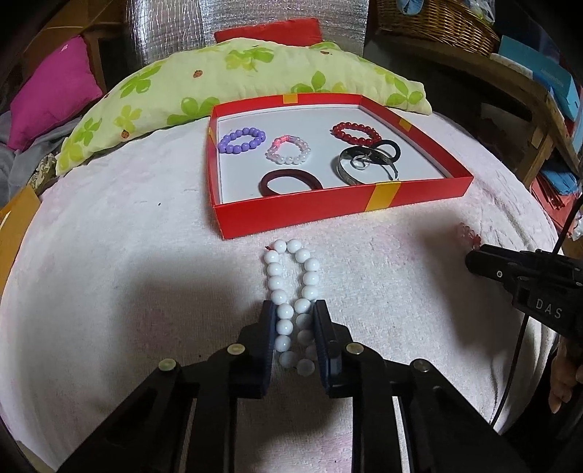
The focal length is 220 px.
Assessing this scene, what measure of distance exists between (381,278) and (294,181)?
109 mm

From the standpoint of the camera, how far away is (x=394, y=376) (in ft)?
0.213

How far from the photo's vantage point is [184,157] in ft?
0.781

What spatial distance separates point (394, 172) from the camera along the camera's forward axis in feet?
0.692

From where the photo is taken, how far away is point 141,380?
0.095m

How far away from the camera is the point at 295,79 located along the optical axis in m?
0.322

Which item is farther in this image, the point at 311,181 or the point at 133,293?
the point at 311,181

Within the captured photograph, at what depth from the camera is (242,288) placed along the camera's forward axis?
135mm

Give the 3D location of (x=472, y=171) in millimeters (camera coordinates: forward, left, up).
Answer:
(252, -289, 124)

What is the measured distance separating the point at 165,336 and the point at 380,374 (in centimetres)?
12.0

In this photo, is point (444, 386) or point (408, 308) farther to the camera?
point (408, 308)

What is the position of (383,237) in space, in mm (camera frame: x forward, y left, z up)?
(159, -70, 9)

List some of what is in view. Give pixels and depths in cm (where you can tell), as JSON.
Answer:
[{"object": "dark maroon hair band", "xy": [290, 181]}, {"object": "red tray", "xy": [328, 215], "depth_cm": 16.4}, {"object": "white bead bracelet", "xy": [291, 302]}, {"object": "purple bead bracelet", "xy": [241, 140]}, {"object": "red bead bracelet", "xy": [355, 132]}, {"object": "silver bangle", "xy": [359, 167]}]

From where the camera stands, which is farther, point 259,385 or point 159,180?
point 159,180

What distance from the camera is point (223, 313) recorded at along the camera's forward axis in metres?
0.126

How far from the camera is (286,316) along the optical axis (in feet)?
0.396

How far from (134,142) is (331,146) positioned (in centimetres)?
34.9

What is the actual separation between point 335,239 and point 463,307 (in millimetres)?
111
